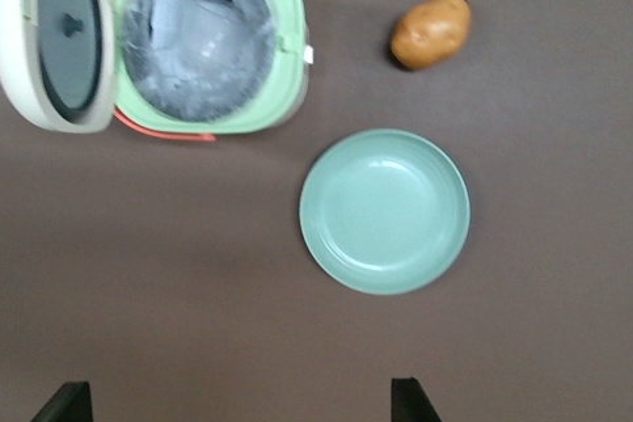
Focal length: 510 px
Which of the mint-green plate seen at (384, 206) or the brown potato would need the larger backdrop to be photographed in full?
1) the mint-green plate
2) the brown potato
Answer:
1)
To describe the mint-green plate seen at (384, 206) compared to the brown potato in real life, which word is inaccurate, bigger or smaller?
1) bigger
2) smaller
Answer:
2)
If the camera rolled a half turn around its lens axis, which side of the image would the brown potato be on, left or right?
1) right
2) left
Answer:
2)
